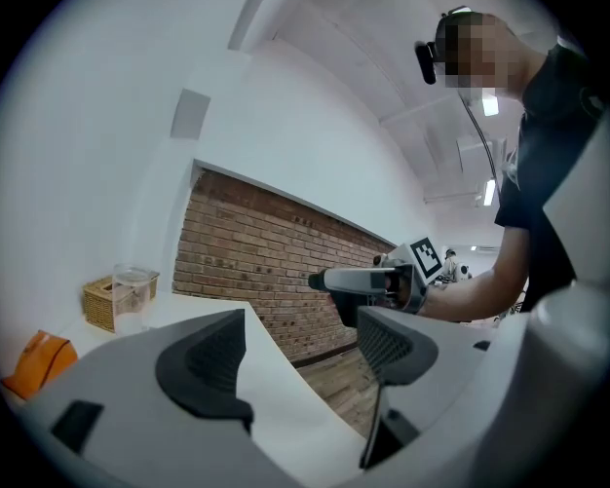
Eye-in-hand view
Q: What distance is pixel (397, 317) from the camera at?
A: It's about 6.6 cm away.
